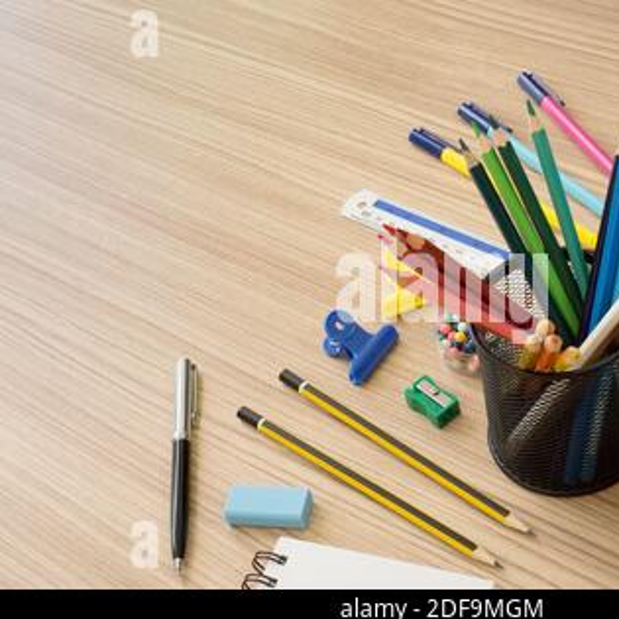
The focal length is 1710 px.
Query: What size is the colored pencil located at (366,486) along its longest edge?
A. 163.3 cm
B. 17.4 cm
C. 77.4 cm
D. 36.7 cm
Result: B
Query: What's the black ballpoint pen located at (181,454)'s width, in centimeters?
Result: 1.0 cm
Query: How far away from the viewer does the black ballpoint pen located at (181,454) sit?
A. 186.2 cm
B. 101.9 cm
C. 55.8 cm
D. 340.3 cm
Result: B
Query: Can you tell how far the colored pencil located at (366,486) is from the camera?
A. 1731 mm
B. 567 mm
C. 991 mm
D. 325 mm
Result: C
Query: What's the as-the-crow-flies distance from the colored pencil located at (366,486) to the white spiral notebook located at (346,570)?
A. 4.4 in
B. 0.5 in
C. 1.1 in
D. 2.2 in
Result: D
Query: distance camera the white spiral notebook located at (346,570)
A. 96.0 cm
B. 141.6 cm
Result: A
